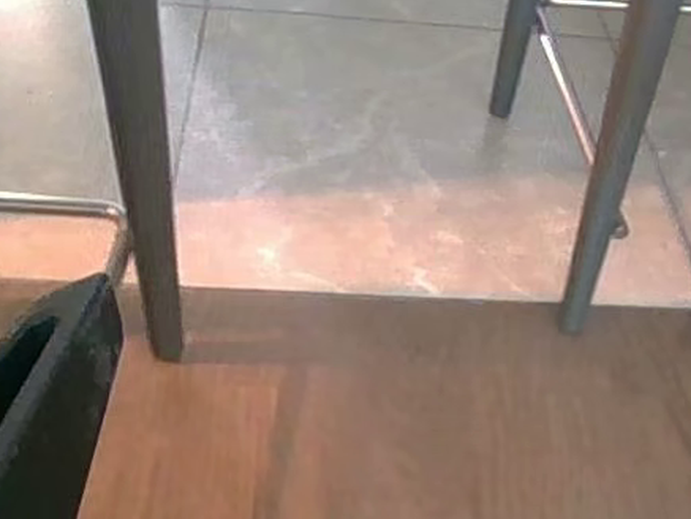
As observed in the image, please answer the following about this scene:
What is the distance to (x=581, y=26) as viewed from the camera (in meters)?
1.556

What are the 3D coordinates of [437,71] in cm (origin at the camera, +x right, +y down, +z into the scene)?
(13.0, -25.5, 141.8)

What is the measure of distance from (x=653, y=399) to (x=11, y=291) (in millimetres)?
649

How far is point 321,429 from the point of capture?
934mm

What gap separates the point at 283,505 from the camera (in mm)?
868

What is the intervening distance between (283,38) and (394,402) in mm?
671

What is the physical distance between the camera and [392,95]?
136.8 cm

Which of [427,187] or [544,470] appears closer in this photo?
[544,470]

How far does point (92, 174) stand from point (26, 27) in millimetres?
341

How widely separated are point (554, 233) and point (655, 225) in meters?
0.128

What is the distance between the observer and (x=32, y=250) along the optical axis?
43.02 inches

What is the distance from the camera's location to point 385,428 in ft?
3.075

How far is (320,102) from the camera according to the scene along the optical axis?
134.1 centimetres

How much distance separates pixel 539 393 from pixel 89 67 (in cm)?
74.7

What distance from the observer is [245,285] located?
1071 millimetres

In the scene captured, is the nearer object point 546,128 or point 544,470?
point 544,470

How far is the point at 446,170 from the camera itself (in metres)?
1.247

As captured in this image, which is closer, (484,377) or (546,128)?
(484,377)

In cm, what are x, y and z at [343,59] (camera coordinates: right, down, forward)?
(0.2, -27.1, 142.8)

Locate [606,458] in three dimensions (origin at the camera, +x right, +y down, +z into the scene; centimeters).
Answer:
(24.4, 18.6, 92.3)

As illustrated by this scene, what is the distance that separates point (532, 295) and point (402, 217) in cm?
18.3
